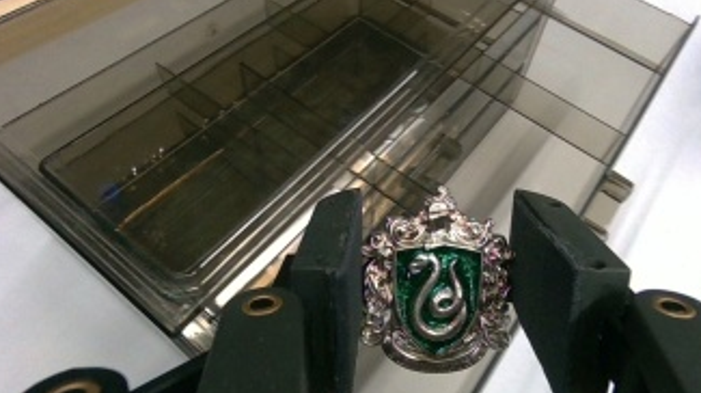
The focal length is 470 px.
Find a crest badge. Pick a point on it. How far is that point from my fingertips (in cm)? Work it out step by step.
Where the fingertips would meet: pixel (436, 230), depth ~ 11.4 cm
Crest badge: pixel (436, 273), depth ~ 8.3 cm
Forward = object depth - fingertip depth = 8.3 - 11.4 = -3.1 cm
Right of the fingertips ~ -0.3 cm
Down from the fingertips ~ 0.6 cm
Total distance = sqrt(forward**2 + right**2 + down**2) = sqrt((-3.1)**2 + (-0.3)**2 + 0.6**2) = 3.2 cm
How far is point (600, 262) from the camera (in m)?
0.073
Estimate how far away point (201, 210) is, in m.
0.240
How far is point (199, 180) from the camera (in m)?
0.249
